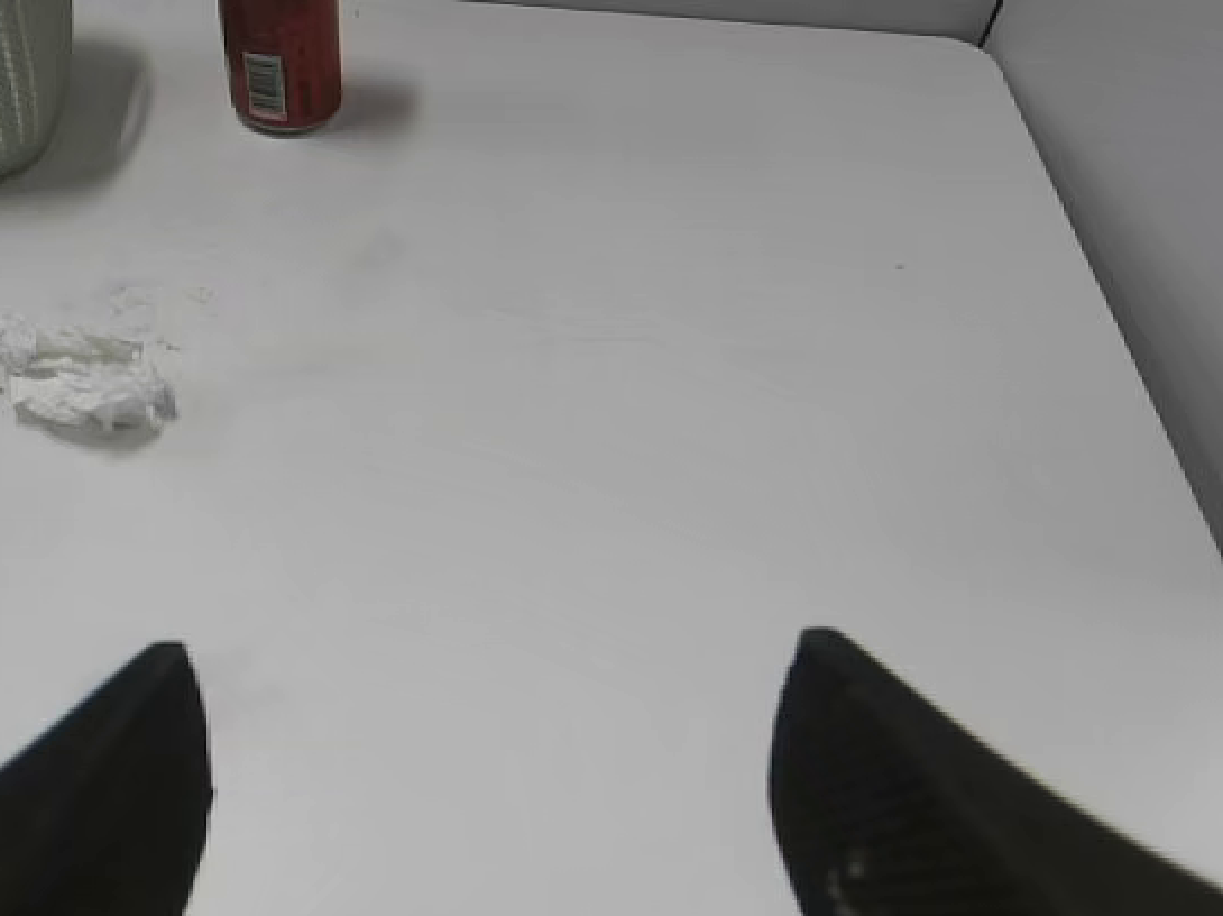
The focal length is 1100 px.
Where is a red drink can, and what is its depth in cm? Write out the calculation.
Position in the image: (283, 43)
Edge pixels: (228, 69), (340, 62)
Size in pixels = sqrt((340 - 228)^2 + (69 - 62)^2) = 112 px
True size: about 5.2 cm
Distance from the camera = focal length * true size / size in pixels = 1100 * 5.2 / 112 = 51.1 cm
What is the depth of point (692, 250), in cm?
50.4
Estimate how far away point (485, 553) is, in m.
0.393
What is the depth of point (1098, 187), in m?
0.543
